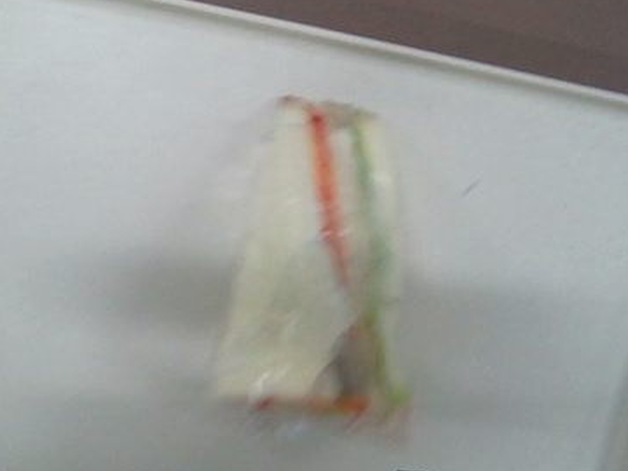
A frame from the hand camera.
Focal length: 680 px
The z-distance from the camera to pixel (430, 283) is 34.2 cm.
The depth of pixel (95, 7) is 30.0 cm.
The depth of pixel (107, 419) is 32.3 cm.
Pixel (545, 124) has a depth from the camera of 34.1 cm.
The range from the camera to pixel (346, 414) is 34.3 cm.
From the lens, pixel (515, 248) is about 34.7 cm away.
